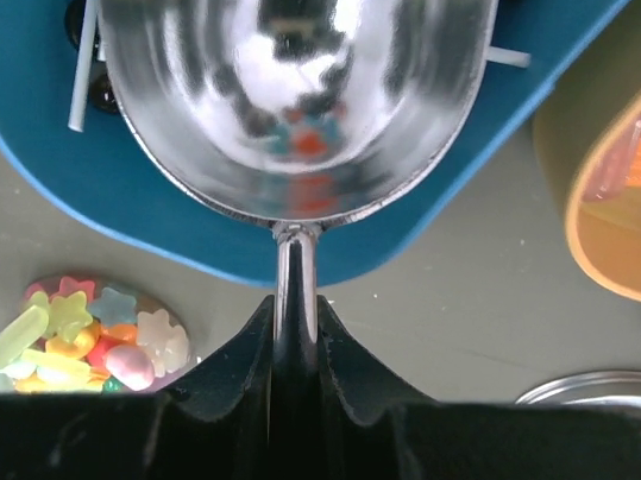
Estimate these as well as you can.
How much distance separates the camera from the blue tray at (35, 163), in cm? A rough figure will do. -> Approximately 10 cm.
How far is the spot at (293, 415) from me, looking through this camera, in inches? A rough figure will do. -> Approximately 3 in.
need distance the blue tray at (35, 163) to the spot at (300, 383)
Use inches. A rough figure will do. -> Approximately 3 in.
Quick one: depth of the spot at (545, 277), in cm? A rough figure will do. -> Approximately 18 cm.
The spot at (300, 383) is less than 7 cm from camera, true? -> Nope.
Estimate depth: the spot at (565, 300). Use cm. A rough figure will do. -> Approximately 19 cm.
